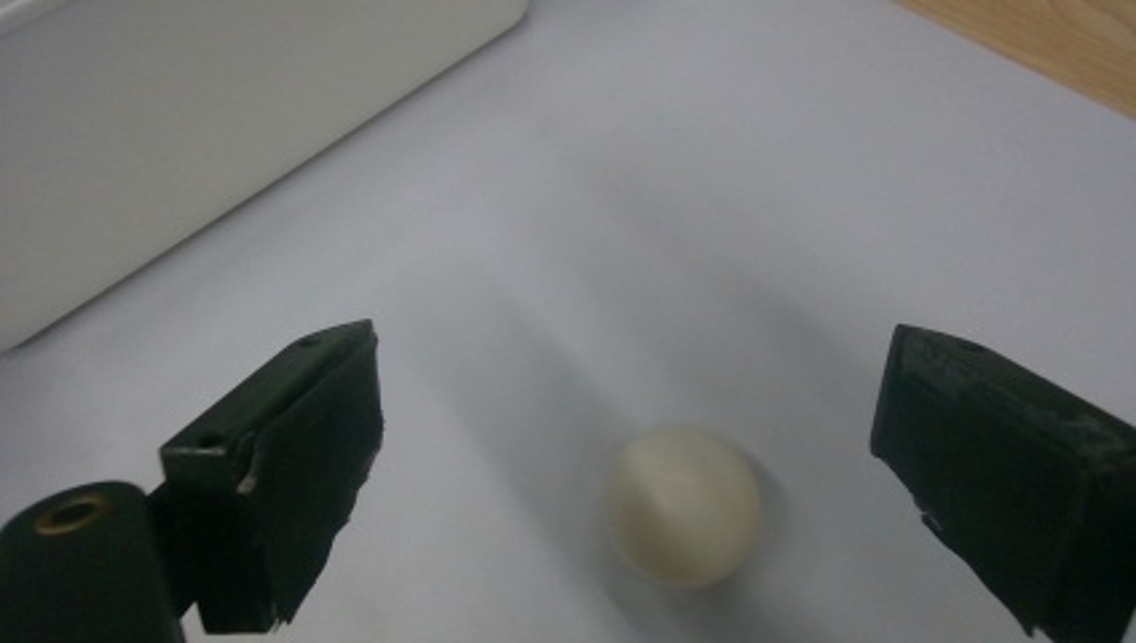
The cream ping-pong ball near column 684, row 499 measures 4 centimetres across.
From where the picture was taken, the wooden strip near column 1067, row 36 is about 26 centimetres away.
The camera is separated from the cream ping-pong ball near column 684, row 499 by 13 centimetres.
